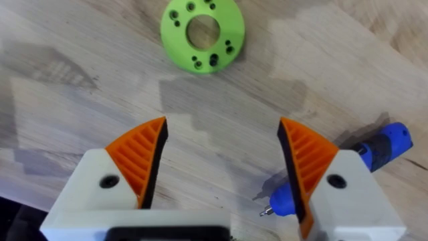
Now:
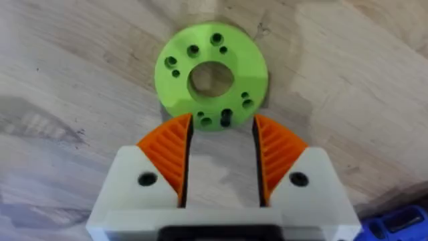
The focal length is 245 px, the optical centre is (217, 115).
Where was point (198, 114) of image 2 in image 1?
[193, 58]
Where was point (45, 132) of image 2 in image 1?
[65, 78]
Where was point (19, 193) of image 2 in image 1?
[35, 138]
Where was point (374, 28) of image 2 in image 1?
out of view
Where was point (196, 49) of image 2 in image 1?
[193, 5]
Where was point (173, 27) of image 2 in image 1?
out of view
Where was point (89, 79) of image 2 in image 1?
[107, 31]
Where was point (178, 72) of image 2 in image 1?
[178, 23]
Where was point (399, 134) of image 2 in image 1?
[344, 82]
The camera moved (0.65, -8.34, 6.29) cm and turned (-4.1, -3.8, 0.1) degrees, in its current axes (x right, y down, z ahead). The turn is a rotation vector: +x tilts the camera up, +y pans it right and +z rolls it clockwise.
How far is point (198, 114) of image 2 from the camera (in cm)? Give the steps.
In image 1: (193, 58)
Lens distortion: small
With the camera's turn undone = (193, 58) rotated by (4.1, 3.8, -0.1) degrees = (209, 39)
Disparity in y = 39 − 114 = -75 px
Pixels from centre = 39 − 115 = -76 px
Depth = (focal length × move down − pixels from centre × move ahead) ÷ disparity = (245 × (-8.34) − (-76) × 6.29) ÷ (-75) = (-2043.3 − (-478.04)) ÷ (-75) = -1565.26 ÷ (-75) = 20.9 cm
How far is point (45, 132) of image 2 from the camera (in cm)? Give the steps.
In image 1: (65, 78)
Lens distortion: small
With the camera's turn undone = (65, 78) rotated by (4.1, 3.8, -0.1) degrees = (85, 62)
Disparity in y = 62 − 132 = -70 px
Pixels from centre = 62 − 115 = -53 px
Depth = (focal length × move down − pixels from centre × move ahead) ÷ disparity = (245 × (-8.34) − (-53) × 6.29) ÷ (-70) = (-2043.3 − (-333.37)) ÷ (-70) = -1709.93 ÷ (-70) = 24.4 cm
